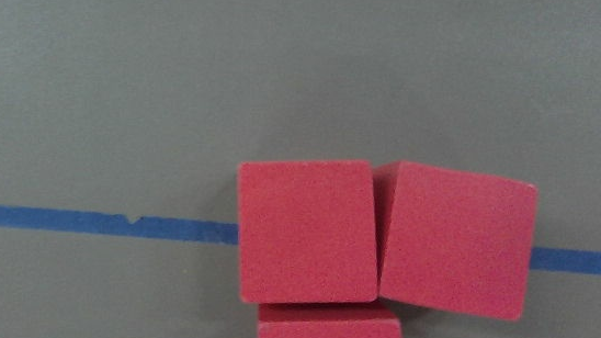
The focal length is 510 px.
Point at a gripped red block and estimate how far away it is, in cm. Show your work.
Position in the image: (307, 237)
Endpoints: (306, 162), (309, 302)
Size in the image = sqrt((309 - 306)^2 + (302 - 162)^2) = 140 px
Actual size ≈ 5.0 cm
Distance from the camera = focal length * actual size / size in the image = 510 * 5.0 / 140 = 18.2 cm
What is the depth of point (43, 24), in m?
0.241
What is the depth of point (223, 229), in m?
0.233
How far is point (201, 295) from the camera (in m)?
0.230
